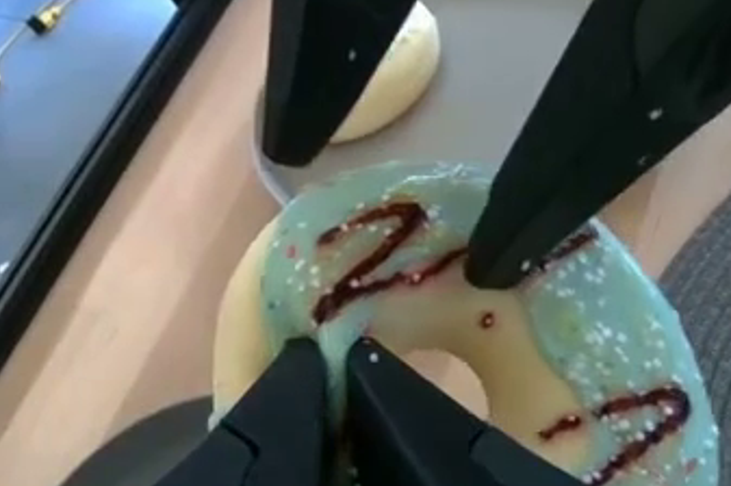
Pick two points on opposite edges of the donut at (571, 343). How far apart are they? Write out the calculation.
True size ≈ 7.3 cm
Edge pixels: (232, 273), (697, 367)
Size in the image = √((697 - 232)² + (367 - 273)²) = 474 px
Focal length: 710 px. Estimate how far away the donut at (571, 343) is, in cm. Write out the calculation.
Depth = focal length · true size / size in the image = 710 · 7.3 / 474 = 10.9 cm
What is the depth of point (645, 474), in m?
0.099
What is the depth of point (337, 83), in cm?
13.0
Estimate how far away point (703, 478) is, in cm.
10.0
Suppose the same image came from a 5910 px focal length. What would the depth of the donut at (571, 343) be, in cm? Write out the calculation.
Depth = focal length · true size / size in the image = 5910 · 7.3 / 474 = 91.0 cm
